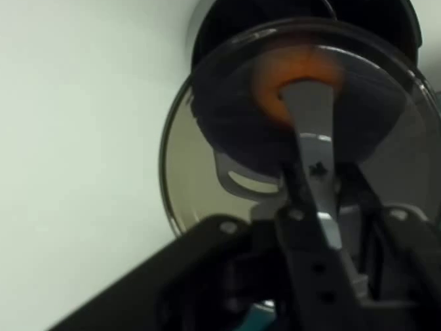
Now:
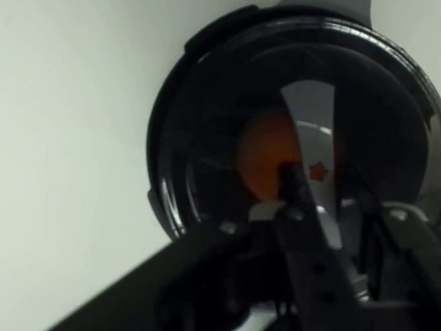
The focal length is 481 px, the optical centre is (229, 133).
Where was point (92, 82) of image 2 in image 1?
[128, 32]
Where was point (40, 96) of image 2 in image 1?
[85, 49]
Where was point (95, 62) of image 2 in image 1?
[129, 14]
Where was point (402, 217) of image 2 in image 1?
on the gripper
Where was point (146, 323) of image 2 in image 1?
on the gripper
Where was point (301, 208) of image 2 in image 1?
on the gripper
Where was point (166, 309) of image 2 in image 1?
on the gripper
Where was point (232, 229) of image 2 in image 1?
on the gripper
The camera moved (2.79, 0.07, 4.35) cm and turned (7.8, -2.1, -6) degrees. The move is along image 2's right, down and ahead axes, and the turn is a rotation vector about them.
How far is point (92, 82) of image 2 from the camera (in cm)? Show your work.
Match in image 1: (128, 32)
Lens distortion: small
With the camera's turn undone = (128, 32) rotated by (-7.8, 2.1, 6) degrees = (156, 90)
Disparity in x = 156 - 92 = 64 px
Pixels from centre = 156 - 229 = -73 px
Depth = (focal length * move right - pixels from centre * move ahead) / disparity = (481 * 2.79 - (-73) * 4.35) / 64 = (1341.99 - (-317.55)) / 64 = 1659.54 / 64 = 25.9 cm
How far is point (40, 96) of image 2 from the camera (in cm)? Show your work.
Match in image 1: (85, 49)
Lens distortion: small
With the camera's turn undone = (85, 49) rotated by (-7.8, 2.1, 6) degrees = (112, 102)
Disparity in x = 112 - 40 = 72 px
Pixels from centre = 112 - 229 = -117 px
Depth = (focal length * move right - pixels from centre * move ahead) / disparity = (481 * 2.79 - (-117) * 4.35) / 72 = (1341.99 - (-508.95)) / 72 = 1850.94 / 72 = 25.7 cm
